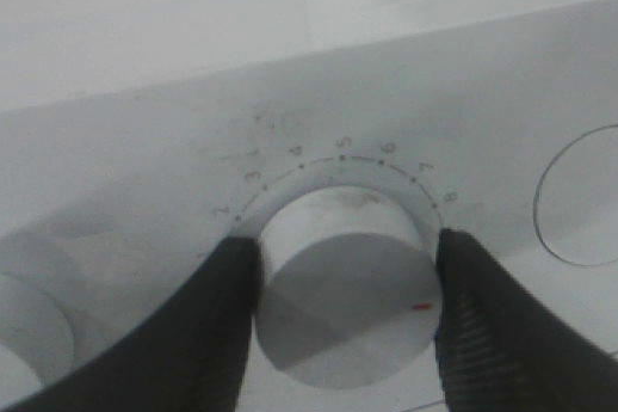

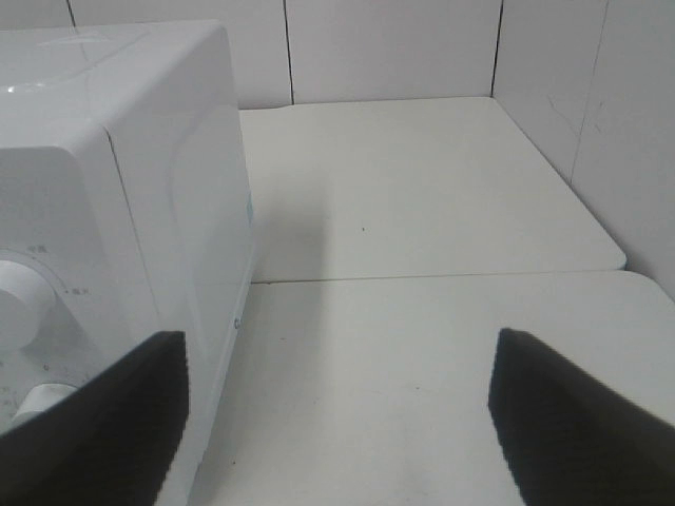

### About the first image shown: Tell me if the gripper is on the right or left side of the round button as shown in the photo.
left

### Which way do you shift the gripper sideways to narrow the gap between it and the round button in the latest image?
left

